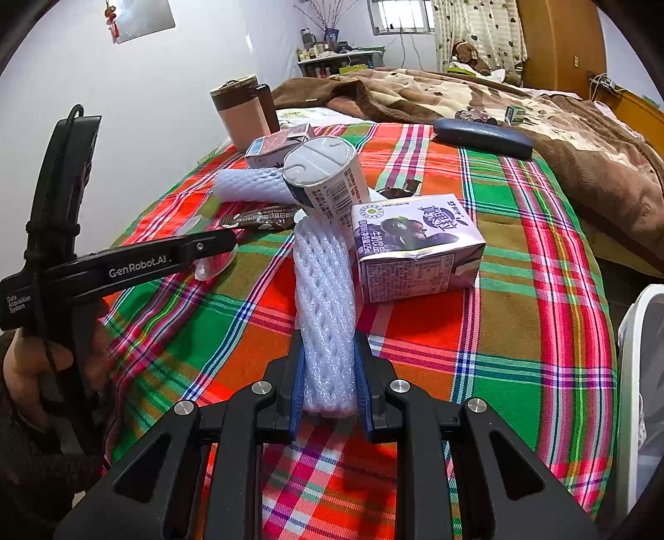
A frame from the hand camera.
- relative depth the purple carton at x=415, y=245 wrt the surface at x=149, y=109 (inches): -28.0
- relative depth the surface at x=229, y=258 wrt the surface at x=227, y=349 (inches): 1.7
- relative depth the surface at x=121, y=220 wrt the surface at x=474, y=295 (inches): 29.8
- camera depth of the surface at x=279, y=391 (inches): 3.0
